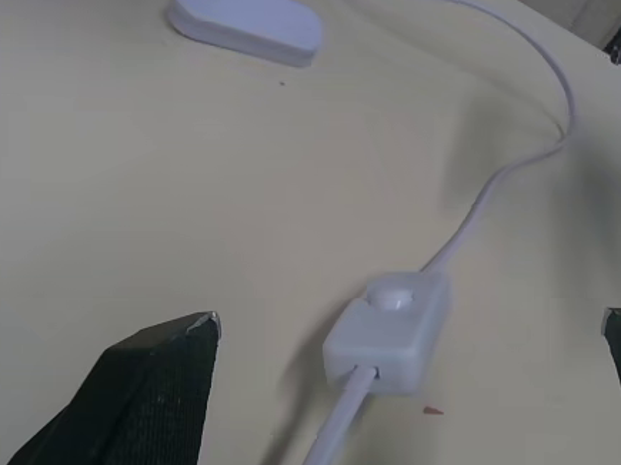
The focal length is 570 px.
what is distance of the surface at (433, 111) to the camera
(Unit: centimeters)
30.2 centimeters
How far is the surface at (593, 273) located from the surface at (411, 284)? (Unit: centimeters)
13.1 centimeters
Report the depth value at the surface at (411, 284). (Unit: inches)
6.3 inches
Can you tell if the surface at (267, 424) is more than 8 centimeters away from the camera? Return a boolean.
true
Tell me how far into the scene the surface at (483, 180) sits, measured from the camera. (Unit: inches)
10.6 inches
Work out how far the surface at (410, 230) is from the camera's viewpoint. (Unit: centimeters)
21.9 centimeters
